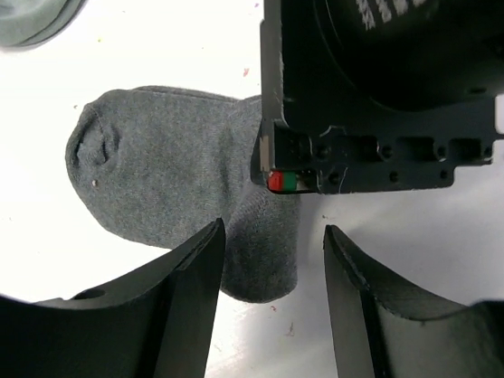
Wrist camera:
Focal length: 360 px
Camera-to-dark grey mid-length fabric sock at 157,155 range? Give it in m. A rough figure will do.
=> 0.19
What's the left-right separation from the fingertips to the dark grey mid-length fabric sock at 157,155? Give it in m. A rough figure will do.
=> left: 0.07
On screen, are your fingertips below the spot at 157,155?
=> yes
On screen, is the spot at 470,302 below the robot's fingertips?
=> yes
